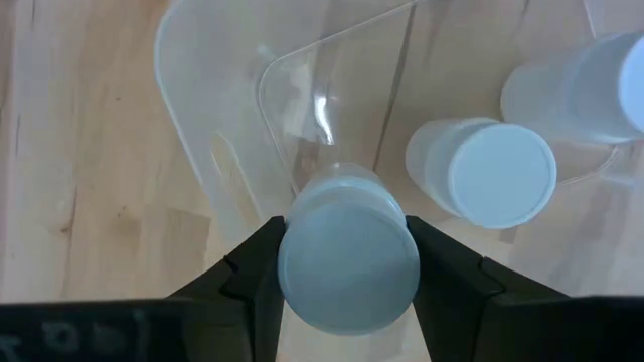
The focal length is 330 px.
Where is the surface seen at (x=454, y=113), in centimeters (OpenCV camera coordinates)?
(7.3, -3.7, 17.9)

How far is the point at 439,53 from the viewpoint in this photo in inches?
6.87

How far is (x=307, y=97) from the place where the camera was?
0.603 ft

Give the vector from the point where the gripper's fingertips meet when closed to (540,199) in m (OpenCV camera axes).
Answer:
(0.063, -0.012, 0.000)

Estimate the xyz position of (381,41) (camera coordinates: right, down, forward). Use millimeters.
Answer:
(33, -74, 176)

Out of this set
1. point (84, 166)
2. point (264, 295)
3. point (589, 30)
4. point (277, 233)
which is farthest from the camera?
point (84, 166)

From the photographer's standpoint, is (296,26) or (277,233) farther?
(296,26)

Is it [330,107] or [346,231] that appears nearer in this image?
[346,231]

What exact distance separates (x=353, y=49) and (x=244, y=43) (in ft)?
0.20

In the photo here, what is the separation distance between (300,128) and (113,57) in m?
0.12

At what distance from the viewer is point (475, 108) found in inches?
6.98

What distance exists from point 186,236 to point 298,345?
0.325 feet

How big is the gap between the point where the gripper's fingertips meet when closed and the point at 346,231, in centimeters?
2.7

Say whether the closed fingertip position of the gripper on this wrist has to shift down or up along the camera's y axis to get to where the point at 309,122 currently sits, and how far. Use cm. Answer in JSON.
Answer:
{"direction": "up", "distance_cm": 5.1}

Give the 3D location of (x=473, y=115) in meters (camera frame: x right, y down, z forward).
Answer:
(0.083, -0.035, 0.178)

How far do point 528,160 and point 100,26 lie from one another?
0.745ft

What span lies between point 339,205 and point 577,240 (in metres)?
0.17

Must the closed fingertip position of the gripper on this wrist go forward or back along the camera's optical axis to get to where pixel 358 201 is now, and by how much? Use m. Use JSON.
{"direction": "back", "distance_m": 0.025}

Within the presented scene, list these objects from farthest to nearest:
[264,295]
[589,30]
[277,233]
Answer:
[589,30] → [277,233] → [264,295]

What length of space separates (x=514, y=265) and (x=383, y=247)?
14.8 cm

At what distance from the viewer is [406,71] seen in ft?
0.58

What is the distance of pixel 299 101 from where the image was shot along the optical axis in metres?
0.18

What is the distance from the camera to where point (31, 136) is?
0.662ft

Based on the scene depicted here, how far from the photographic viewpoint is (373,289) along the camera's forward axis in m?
0.08

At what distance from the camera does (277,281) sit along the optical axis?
84mm

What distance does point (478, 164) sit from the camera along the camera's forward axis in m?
0.11

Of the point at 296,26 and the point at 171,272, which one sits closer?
the point at 296,26
